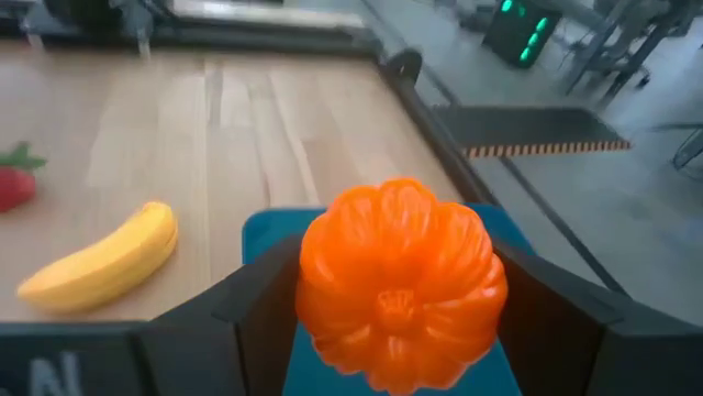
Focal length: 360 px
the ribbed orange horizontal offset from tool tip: Right: 0.1 cm.
